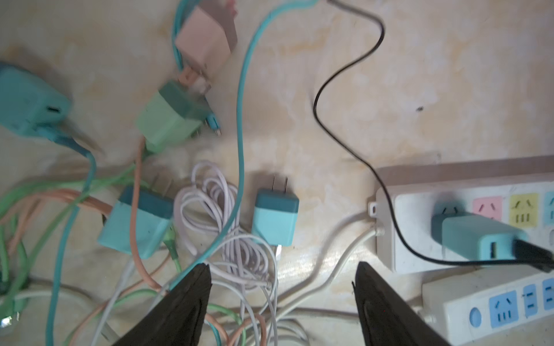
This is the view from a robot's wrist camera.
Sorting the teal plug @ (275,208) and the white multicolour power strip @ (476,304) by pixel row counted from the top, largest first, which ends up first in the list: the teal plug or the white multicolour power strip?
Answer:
the white multicolour power strip
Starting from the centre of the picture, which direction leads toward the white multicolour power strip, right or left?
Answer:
right
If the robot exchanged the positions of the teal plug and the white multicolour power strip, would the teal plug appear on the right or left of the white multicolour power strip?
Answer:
right
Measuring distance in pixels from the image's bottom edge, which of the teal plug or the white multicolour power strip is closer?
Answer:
the white multicolour power strip
